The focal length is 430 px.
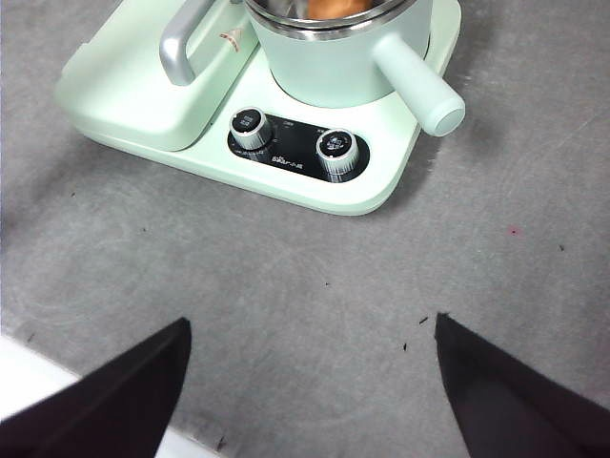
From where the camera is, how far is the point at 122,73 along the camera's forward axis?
421mm

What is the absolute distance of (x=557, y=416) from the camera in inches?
2.88

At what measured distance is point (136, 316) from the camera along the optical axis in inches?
15.65

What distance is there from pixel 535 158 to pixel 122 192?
0.41 metres

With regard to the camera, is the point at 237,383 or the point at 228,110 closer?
the point at 237,383

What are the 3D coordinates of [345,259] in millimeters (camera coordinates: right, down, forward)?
(29, 28, 382)

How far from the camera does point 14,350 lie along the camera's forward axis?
0.41 metres

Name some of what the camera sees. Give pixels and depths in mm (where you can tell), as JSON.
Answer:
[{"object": "potato", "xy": [335, 9]}, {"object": "steamer", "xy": [334, 57], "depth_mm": 334}]

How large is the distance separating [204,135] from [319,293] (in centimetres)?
18.3

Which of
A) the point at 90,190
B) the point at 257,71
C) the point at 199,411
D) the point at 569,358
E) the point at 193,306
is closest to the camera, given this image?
the point at 569,358

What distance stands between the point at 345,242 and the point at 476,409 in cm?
29.3

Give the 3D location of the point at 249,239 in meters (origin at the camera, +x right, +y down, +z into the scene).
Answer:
(-0.061, 0.011, 0.410)

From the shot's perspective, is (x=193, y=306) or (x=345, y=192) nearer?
(x=345, y=192)

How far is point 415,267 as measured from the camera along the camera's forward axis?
1.199 feet

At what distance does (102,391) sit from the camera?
8.3 cm

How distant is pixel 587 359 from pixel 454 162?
193 mm

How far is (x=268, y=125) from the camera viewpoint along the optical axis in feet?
1.25

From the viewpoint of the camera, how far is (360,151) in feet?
1.18
